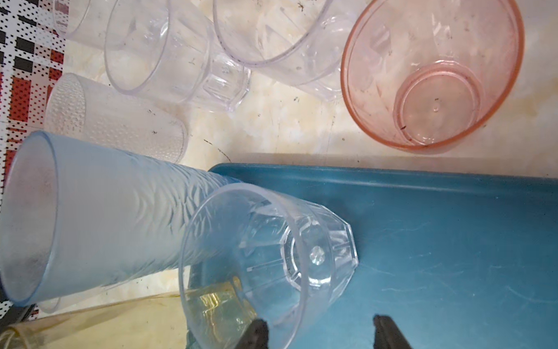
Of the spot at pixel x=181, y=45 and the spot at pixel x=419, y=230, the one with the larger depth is the spot at pixel x=181, y=45.
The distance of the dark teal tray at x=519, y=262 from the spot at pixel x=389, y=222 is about 7.6cm.
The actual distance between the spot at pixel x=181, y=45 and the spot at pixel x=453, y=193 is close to 20.8cm.
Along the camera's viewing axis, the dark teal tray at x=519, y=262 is 14.0cm out.
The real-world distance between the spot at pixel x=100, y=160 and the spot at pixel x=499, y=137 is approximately 22.8cm.
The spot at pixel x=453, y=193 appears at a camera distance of 16.2cm.
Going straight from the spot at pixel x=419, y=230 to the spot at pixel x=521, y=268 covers 5.8cm.
